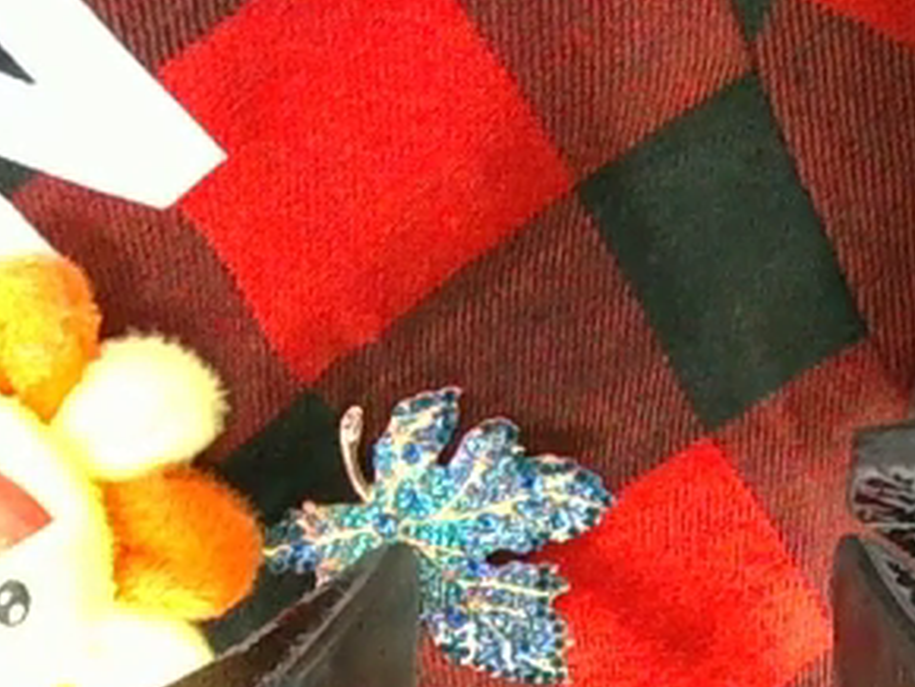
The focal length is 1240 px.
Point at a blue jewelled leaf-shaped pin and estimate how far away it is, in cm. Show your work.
Location: (481, 505)
Edge pixels: (424, 596), (509, 427)
Apparent size = sqrt((509 - 424)^2 + (596 - 427)^2) = 189 px
True size: about 2.4 cm
Depth = focal length * true size / apparent size = 1240 * 2.4 / 189 = 15.7 cm
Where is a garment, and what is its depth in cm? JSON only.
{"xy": [670, 42], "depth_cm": 13.3}
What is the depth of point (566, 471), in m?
0.15
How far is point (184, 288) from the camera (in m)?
0.14
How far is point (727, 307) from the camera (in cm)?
14.6
